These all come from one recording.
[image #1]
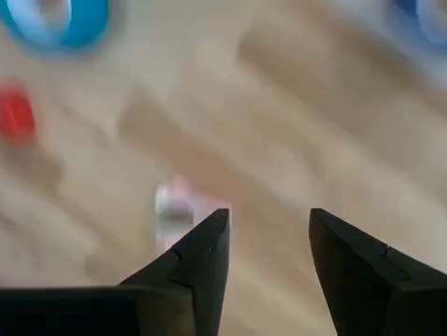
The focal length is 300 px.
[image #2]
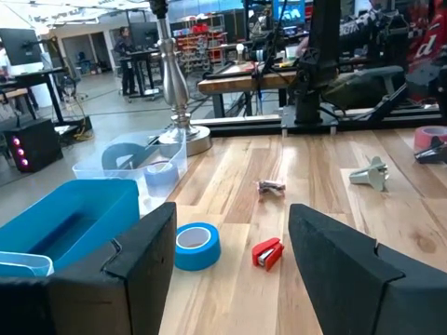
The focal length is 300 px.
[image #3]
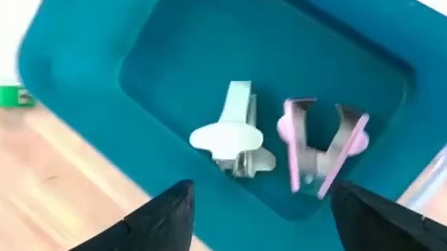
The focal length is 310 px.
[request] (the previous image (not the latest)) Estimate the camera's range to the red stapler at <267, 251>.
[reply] approx. 352mm
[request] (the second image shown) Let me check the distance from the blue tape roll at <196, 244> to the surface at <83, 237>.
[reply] approx. 131mm
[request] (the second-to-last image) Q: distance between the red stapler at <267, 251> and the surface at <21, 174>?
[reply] approx. 3768mm
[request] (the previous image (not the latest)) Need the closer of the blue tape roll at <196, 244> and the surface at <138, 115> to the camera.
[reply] the blue tape roll at <196, 244>
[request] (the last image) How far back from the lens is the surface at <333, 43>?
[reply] approx. 168mm
